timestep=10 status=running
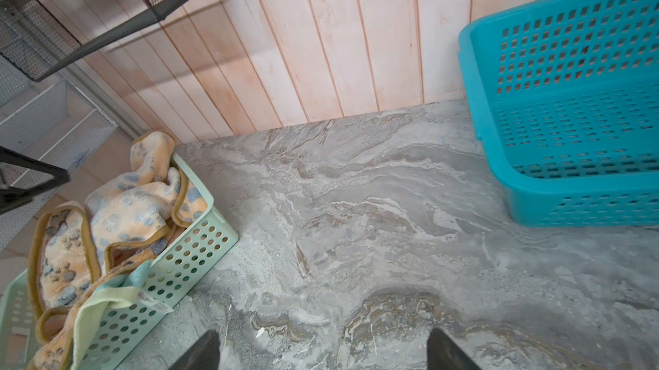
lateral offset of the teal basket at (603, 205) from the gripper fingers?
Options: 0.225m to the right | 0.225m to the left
0.225m to the right
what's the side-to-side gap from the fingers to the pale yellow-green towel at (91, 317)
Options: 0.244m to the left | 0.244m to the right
0.244m to the left
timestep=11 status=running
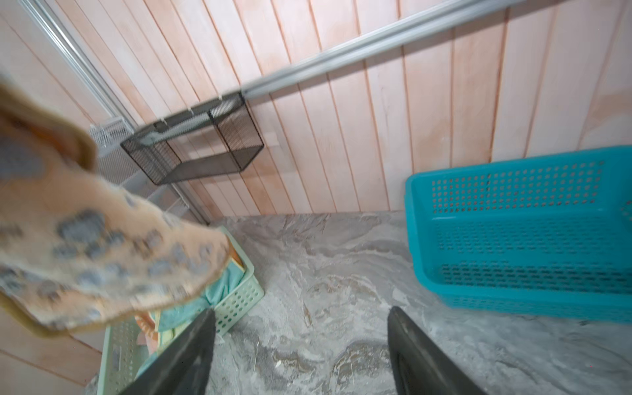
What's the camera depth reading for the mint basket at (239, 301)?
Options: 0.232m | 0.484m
0.484m
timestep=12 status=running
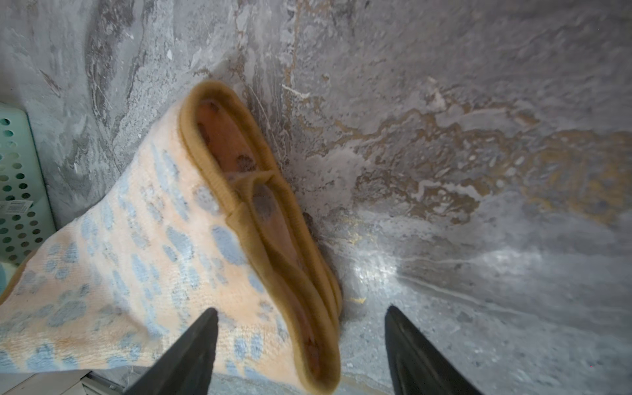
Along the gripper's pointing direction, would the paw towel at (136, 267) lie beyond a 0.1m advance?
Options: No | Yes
No
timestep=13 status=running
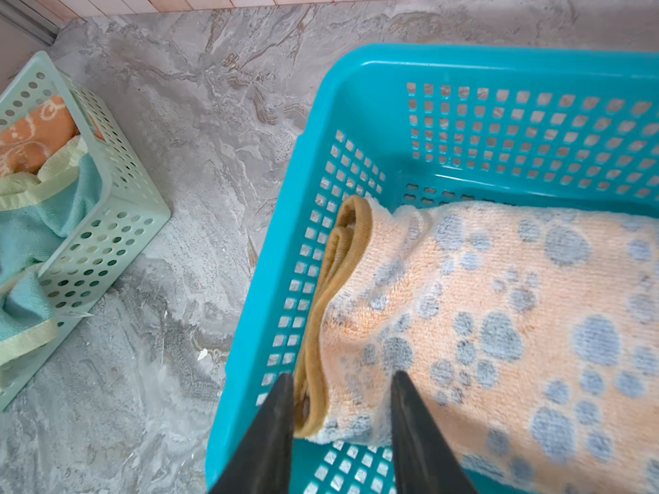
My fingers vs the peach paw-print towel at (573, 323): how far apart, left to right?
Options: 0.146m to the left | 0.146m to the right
0.146m to the right
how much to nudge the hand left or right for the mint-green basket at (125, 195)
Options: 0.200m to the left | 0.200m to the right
0.200m to the left
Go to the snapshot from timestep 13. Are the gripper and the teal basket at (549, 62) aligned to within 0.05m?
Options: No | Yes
No
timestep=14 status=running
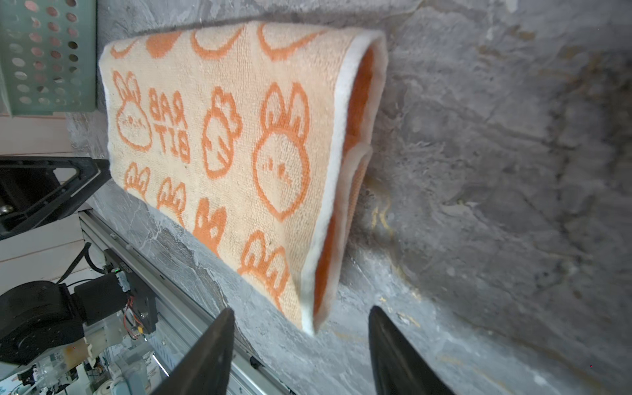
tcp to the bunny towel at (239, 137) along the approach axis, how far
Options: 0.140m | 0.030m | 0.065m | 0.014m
0.065m
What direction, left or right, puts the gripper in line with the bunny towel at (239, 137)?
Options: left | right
left
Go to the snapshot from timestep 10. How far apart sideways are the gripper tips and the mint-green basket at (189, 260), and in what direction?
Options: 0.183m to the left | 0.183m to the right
0.183m to the left
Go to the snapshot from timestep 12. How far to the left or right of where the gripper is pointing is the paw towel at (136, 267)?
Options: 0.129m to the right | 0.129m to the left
0.129m to the left
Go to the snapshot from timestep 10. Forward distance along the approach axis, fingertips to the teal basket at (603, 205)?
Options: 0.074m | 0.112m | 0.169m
0.112m
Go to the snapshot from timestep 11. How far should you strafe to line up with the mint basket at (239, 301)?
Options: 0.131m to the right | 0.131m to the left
0.131m to the left
